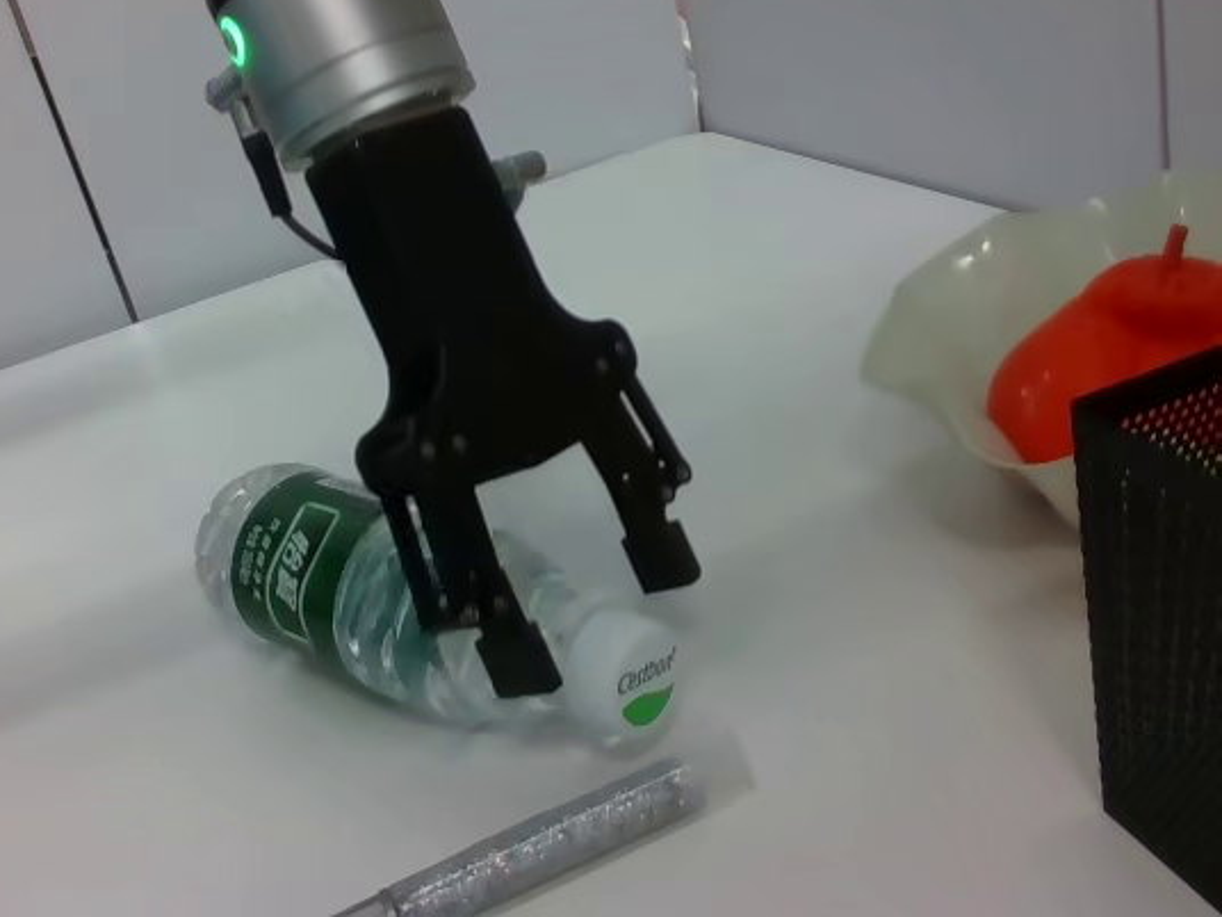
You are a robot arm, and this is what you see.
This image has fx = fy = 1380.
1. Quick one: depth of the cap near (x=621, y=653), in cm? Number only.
36.1
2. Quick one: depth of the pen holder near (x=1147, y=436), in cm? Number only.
26.7
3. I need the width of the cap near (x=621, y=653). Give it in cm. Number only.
2.9
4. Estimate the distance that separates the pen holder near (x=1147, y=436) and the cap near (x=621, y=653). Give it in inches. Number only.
5.7
